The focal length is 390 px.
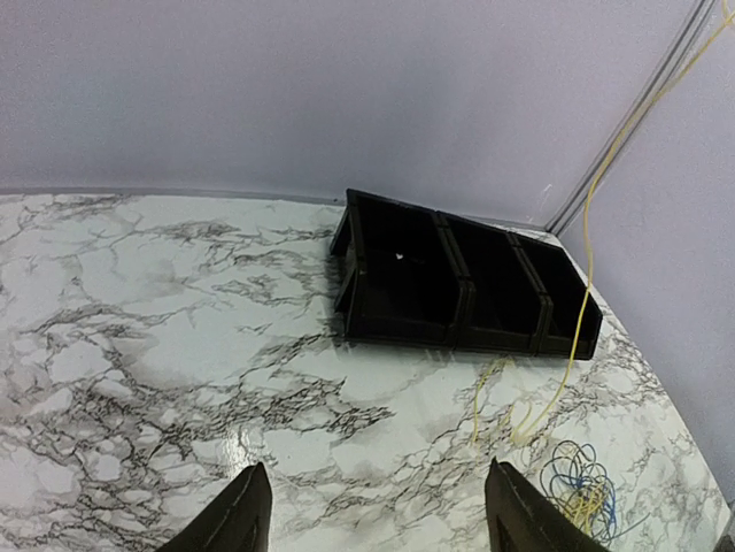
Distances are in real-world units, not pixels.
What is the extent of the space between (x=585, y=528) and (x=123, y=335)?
50.4cm

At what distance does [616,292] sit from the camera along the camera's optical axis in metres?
0.715

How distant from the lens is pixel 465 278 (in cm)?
40.5

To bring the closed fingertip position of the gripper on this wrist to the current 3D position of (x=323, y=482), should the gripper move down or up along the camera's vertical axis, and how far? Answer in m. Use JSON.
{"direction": "down", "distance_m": 0.106}

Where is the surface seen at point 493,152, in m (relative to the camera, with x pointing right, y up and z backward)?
(0.204, 0.226, -0.623)

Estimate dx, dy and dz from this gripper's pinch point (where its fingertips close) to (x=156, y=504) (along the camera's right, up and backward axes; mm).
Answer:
(-159, -106, -126)

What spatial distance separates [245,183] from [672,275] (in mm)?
778

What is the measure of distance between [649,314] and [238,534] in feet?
2.682

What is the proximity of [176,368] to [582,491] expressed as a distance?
44.3 cm

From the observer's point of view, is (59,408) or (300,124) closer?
(59,408)

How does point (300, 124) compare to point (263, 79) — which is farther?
point (300, 124)

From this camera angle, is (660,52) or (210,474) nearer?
(210,474)

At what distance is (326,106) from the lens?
0.470m

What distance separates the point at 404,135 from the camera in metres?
0.545

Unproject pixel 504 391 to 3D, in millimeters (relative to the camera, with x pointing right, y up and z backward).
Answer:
(151, -125, -423)

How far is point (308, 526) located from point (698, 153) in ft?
2.791

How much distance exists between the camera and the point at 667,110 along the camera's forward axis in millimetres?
582

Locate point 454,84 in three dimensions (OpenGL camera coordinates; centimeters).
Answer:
(11.4, 28.6, -50.0)

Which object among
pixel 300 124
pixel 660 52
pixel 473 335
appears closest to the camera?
pixel 473 335

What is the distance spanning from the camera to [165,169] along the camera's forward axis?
449 millimetres

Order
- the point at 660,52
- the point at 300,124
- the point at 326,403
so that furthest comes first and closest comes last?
the point at 660,52
the point at 300,124
the point at 326,403

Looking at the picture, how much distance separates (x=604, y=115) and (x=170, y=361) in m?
0.822

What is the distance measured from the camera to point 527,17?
1.445 ft

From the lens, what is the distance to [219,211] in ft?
1.499

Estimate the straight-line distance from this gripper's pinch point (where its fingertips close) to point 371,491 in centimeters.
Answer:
23.0

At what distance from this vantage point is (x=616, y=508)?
0.349m

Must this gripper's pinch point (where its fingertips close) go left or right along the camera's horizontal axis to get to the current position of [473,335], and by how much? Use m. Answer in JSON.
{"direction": "right", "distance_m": 0.105}
